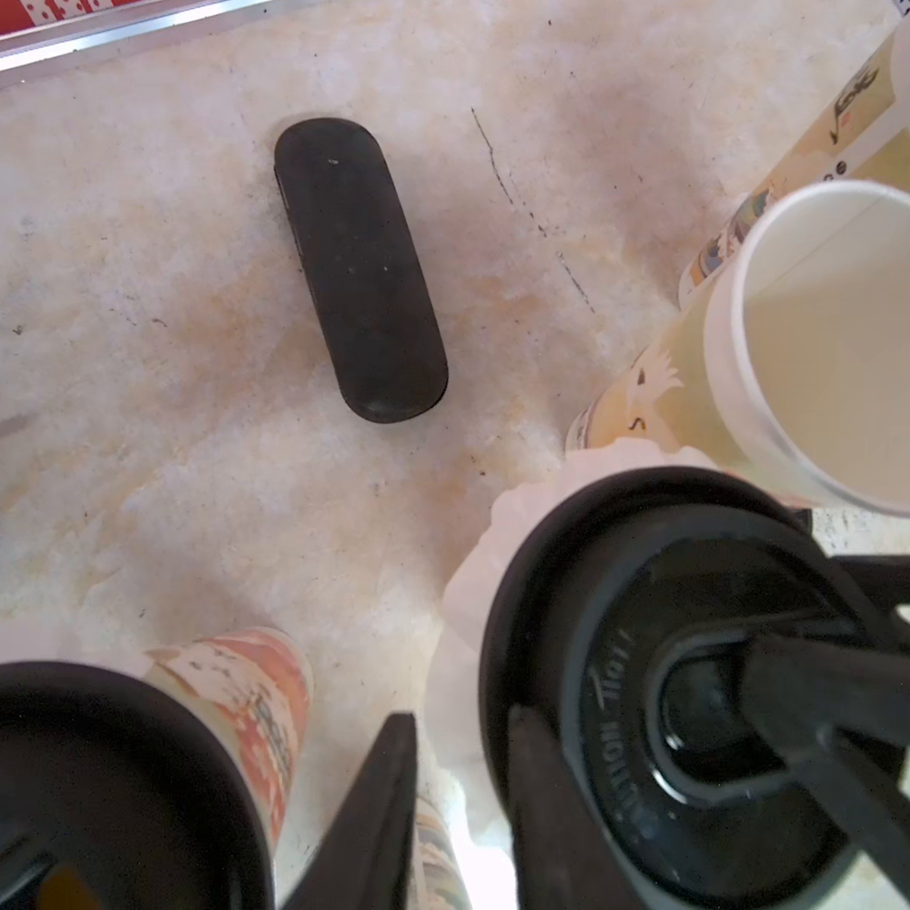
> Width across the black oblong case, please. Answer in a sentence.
It measures about 5.9 centimeters.
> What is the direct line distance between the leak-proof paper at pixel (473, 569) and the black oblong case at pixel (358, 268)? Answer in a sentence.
My estimate is 19.1 centimeters.
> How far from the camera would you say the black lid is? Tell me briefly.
Approximately 9.4 centimeters.
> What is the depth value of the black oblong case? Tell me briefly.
26.2 centimeters.
